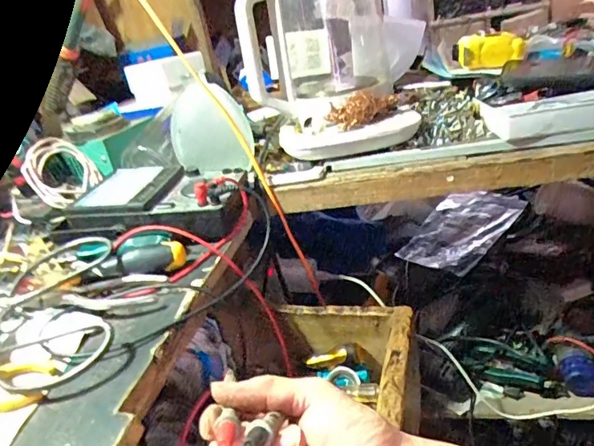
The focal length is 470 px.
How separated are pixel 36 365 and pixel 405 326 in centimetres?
29.5

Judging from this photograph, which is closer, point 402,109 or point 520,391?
point 402,109

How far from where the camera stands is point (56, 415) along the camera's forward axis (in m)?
0.30

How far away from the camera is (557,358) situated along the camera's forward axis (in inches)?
27.02

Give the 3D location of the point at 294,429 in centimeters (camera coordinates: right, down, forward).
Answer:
(-0.1, 10.8, 24.4)

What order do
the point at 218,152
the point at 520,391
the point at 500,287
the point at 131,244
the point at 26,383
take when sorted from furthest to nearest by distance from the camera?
the point at 500,287
the point at 520,391
the point at 218,152
the point at 131,244
the point at 26,383

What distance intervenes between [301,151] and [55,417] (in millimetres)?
352

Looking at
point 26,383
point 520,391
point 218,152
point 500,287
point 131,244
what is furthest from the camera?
point 500,287

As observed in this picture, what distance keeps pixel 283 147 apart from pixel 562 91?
30.9 centimetres

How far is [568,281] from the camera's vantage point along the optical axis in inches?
28.31

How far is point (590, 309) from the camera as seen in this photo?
69.3 cm

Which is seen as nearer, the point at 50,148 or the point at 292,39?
the point at 50,148

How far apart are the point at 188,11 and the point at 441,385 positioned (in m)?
0.85

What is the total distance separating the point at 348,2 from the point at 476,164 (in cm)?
29.0

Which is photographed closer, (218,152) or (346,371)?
(346,371)

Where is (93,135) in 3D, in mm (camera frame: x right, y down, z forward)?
(-258, -110, 592)

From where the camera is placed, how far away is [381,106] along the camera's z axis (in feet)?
1.80

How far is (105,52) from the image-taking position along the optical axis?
0.89 meters

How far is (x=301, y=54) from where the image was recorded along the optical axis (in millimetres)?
707

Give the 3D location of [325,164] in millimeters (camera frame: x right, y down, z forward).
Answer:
(32, -66, 535)

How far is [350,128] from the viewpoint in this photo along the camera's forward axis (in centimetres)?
54.0

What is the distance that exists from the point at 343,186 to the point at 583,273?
0.45m

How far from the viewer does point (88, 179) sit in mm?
612
